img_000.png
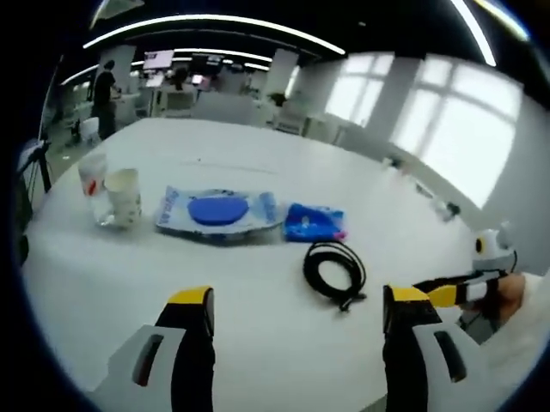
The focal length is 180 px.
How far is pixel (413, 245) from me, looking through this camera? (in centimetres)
44.2 centimeters.

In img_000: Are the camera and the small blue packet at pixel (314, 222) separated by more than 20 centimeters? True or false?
True.

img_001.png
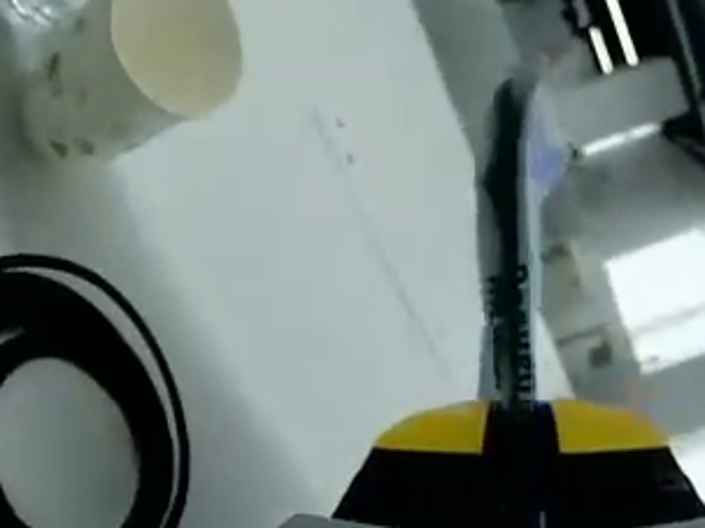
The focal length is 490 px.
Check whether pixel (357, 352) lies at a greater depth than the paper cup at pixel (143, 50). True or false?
True.

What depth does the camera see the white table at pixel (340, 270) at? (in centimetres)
37.9 centimeters.

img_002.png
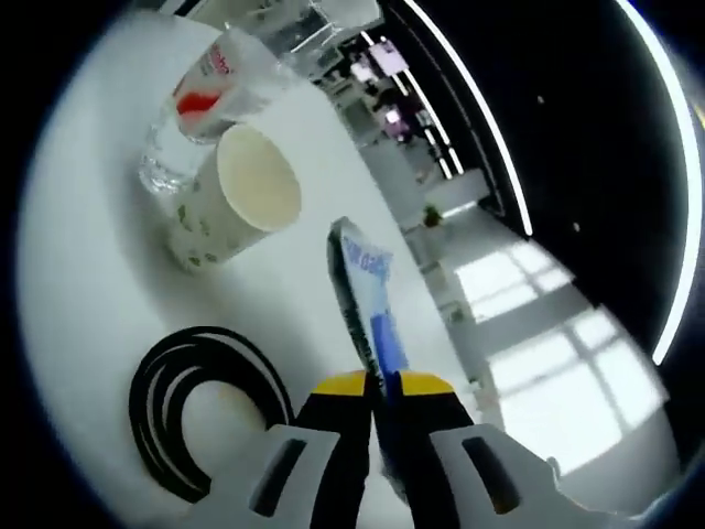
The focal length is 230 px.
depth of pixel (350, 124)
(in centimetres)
194.1 centimeters.

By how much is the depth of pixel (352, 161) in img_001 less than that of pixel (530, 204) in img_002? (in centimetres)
309.6 centimeters.

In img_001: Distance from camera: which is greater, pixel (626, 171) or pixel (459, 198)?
Pixel (626, 171).

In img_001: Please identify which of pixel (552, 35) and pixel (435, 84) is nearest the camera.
Pixel (435, 84).

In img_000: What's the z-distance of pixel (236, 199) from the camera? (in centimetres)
33.1 centimeters.

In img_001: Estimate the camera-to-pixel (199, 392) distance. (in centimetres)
22.2 centimeters.

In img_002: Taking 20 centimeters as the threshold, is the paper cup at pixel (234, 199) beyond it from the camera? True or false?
False.

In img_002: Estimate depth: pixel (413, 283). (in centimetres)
81.3 centimeters.

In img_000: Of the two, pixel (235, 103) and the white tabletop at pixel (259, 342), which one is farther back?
Pixel (235, 103).

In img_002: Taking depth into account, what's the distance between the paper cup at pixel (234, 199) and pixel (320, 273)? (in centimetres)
20.6 centimeters.

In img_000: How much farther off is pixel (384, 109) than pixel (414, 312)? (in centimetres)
235.4 centimeters.

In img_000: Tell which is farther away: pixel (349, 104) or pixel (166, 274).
Pixel (349, 104).

